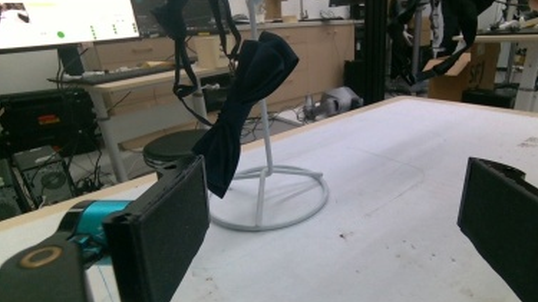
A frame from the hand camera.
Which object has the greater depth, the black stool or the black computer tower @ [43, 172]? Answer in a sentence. Comparing how far the black stool and the black computer tower @ [43, 172] are from the camera, the farther is the black computer tower.
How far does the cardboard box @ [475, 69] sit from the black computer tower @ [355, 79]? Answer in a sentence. The real-world distance between the black computer tower @ [355, 79] and the cardboard box @ [475, 69] is approximately 130.6 centimeters.
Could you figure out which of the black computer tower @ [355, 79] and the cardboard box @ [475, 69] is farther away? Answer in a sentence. Between the black computer tower @ [355, 79] and the cardboard box @ [475, 69], the object deeper in the scene is the black computer tower.
